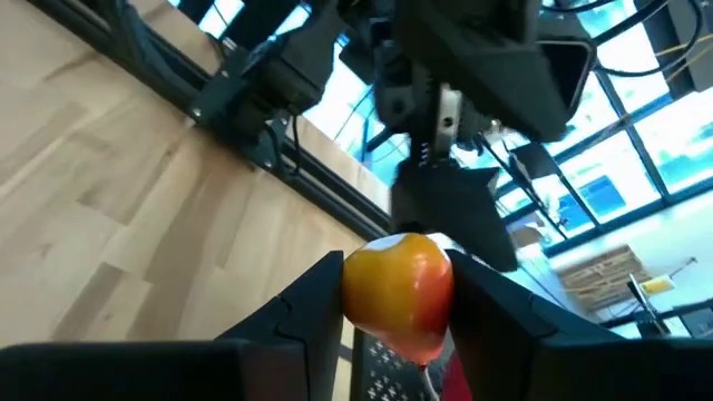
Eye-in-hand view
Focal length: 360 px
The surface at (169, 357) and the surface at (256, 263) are 40 centimetres apart.
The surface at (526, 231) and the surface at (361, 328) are 467 centimetres apart.
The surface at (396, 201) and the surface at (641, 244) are 553 centimetres apart.
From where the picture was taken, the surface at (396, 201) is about 21 centimetres away.
